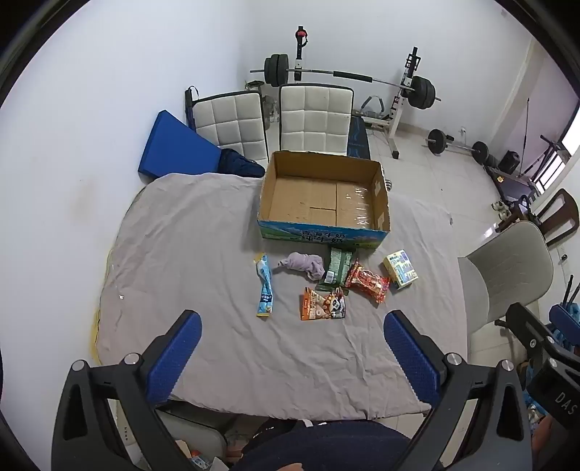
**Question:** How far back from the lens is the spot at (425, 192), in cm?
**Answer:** 164.8 centimeters.

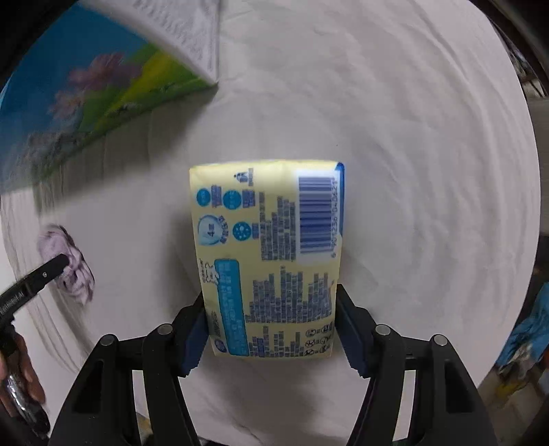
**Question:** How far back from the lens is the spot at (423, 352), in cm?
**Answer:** 5.9 centimeters.

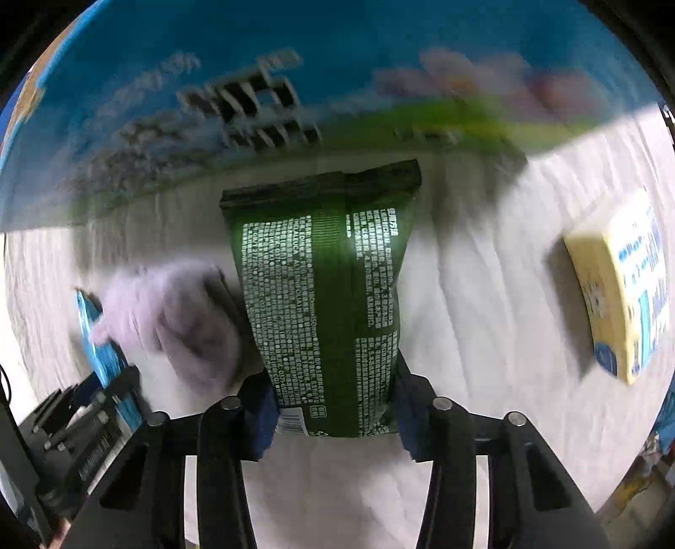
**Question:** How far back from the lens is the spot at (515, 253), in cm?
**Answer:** 11.6 centimeters.

